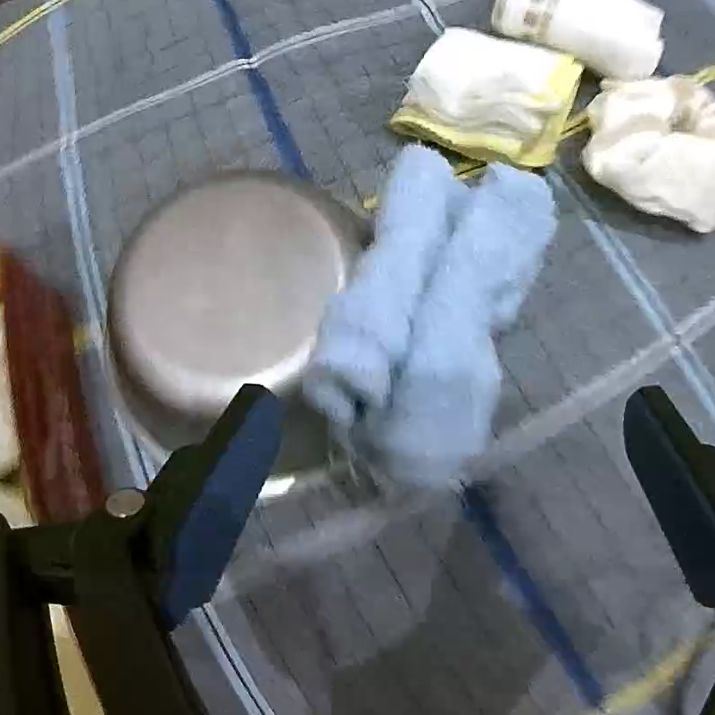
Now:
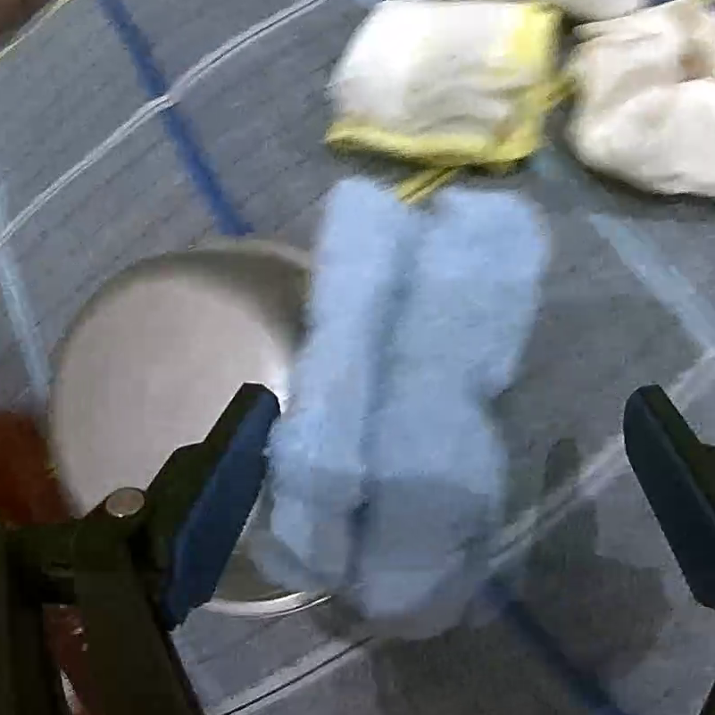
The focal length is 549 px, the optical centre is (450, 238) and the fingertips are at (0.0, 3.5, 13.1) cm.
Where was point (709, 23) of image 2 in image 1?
[699, 97]
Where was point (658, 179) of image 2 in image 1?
[639, 199]
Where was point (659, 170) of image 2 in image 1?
[641, 191]
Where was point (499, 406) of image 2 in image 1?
[498, 343]
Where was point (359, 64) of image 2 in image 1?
[427, 68]
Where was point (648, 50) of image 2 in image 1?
[649, 105]
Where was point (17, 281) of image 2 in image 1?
[79, 177]
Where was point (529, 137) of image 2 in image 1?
[547, 154]
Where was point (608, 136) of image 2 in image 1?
[607, 160]
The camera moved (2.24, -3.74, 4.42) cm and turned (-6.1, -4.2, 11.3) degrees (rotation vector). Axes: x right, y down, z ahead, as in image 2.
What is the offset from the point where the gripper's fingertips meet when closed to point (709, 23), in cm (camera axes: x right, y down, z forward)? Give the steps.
Match in image 1: (699, 97)
Lens distortion: large, but it has little effect on this depth
With the camera's turn undone = (699, 97) rotated by (6.1, 4.2, -11.3) degrees = (719, -28)
Disparity in y = -28 − 23 = -51 px
Pixels from centre = -28 − 238 = -266 px
Depth = (focal length × move down − pixels from centre × move ahead) ÷ disparity = (549 × (-3.74) − (-266) × 4.42) ÷ (-51) = (-2053.26 − (-1175.72)) ÷ (-51) = -877.54 ÷ (-51) = 17.2 cm
Right of the camera ≈ 9.4 cm
Down from the camera ≈ -7.7 cm
From the fingertips = (right, down, depth) − fingertips = (9.4, -7.7, 17.2) − (0.0, 3.5, 13.1) = (9.4, -11.2, 4.1) cm
Between the fingers? no
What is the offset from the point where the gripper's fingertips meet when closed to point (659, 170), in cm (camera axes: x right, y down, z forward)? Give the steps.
Match in image 1: (641, 191)
Lens distortion: small
With the camera's turn undone = (641, 191) rotated by (6.1, 4.2, -11.3) degrees = (672, 87)
Disparity in y = 87 − 170 = -83 px
Pixels from centre = 87 − 238 = -151 px
Depth = (focal length × move down − pixels from centre × move ahead) ÷ disparity = (549 × (-3.74) − (-151) × 4.42) ÷ (-83) = (-2053.26 − (-667.42)) ÷ (-83) = -1385.84 ÷ (-83) = 16.7 cm
Right of the camera ≈ 6.7 cm
Down from the camera ≈ -2.2 cm
From the fingertips = (right, down, depth) − fingertips = (6.7, -2.2, 16.7) − (0.0, 3.5, 13.1) = (6.7, -5.7, 3.6) cm
Between the fingers? no
